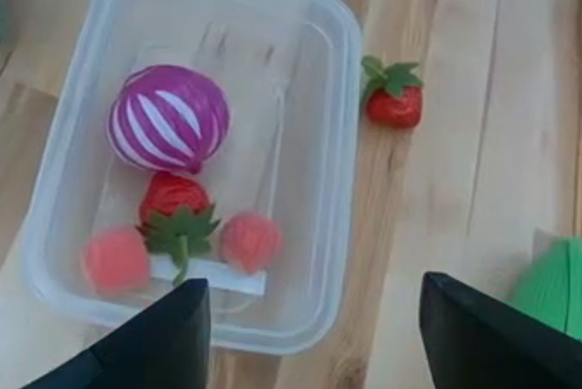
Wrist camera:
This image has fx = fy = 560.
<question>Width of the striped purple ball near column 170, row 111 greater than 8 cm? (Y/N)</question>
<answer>N.</answer>
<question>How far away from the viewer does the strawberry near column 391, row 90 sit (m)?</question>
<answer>Approximately 0.296 m.</answer>
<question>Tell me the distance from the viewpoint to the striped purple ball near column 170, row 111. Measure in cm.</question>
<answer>Approximately 22.9 cm.</answer>
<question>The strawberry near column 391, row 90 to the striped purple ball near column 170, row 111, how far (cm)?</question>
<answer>Approximately 12.7 cm.</answer>
